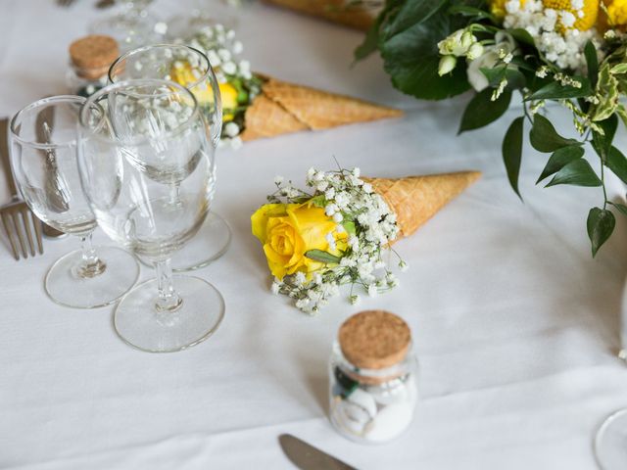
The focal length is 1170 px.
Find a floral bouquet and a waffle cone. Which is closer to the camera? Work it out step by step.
Floral bouquet: pixel (345, 229), depth ≈ 69.8 cm
Waffle cone: pixel (306, 110), depth ≈ 86.5 cm
Comparison: 69.8 < 86.5
Closer: floral bouquet
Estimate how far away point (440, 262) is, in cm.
74.8
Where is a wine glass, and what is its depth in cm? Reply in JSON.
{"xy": [147, 207], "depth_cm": 66.2}
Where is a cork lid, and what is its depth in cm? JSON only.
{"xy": [374, 339], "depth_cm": 61.6}
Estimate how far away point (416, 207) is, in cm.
75.9
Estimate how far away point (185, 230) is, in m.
0.66
